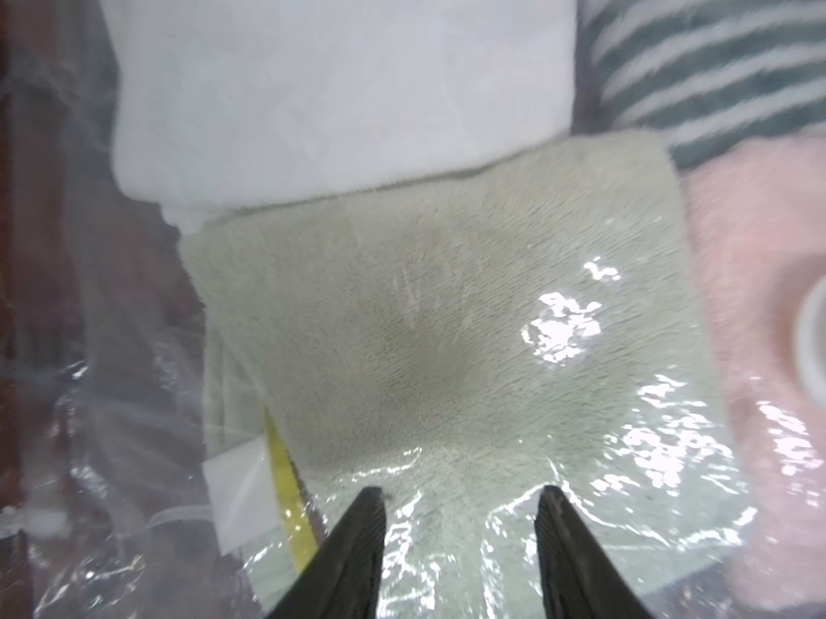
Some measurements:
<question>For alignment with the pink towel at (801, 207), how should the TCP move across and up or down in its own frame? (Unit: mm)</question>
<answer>129 right, 61 up</answer>
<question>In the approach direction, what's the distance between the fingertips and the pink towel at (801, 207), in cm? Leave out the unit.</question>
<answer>7.0</answer>
